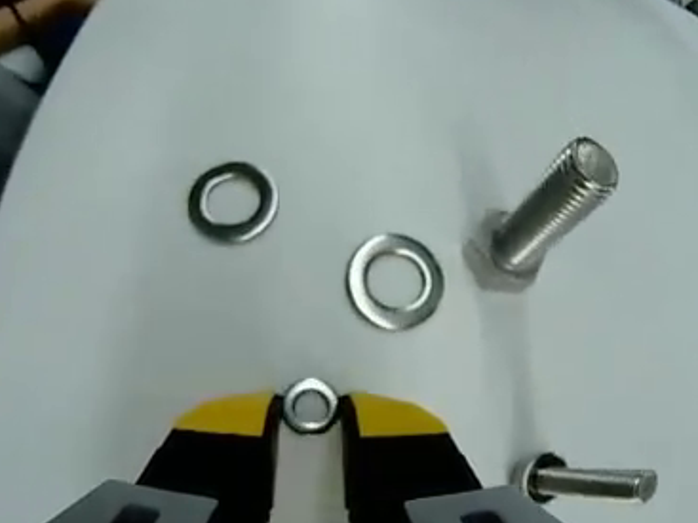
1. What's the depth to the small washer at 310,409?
5.0 inches
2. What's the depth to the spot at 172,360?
5.0 inches
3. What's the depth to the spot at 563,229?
4.6 inches
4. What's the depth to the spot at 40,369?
4.6 inches
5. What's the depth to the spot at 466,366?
5.5 inches
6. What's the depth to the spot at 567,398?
5.4 inches
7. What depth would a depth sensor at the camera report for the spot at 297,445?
4.8 inches
